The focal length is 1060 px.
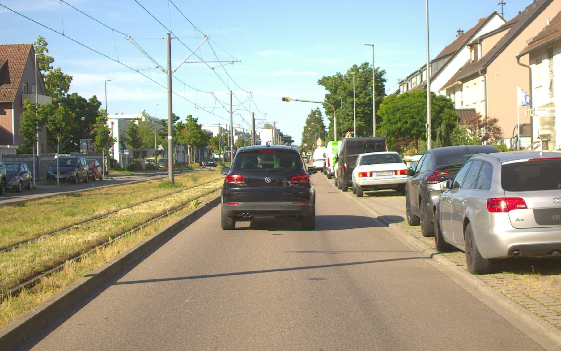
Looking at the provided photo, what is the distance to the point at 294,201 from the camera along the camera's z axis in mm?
19772

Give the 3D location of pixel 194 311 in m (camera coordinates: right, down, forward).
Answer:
(-0.84, 1.31, 10.30)

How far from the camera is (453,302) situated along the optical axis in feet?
35.5

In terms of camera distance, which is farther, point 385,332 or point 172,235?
point 172,235

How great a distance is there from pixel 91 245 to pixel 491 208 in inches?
296

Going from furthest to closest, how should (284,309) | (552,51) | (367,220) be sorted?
(552,51) > (367,220) > (284,309)

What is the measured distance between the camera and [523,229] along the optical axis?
1202 cm

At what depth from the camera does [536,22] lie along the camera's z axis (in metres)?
62.1

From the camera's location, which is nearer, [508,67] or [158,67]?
[158,67]

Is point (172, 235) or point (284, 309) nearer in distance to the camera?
point (284, 309)

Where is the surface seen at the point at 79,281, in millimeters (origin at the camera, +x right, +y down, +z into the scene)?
(-2334, 1223, 12305)

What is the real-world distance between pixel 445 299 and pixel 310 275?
2619 millimetres

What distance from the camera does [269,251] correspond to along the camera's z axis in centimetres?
1630

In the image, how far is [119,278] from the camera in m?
12.8

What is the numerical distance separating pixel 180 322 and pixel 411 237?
9886 mm

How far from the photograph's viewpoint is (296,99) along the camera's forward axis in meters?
79.7

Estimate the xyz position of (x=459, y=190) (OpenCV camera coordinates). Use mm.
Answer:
(2497, 213, 14793)

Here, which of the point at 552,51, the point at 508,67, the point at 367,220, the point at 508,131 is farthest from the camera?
the point at 508,67

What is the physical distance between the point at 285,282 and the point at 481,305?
105 inches

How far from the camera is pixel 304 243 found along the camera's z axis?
17.8 meters

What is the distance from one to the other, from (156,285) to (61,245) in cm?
517

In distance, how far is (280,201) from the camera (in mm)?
19811

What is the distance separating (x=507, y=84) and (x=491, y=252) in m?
51.3
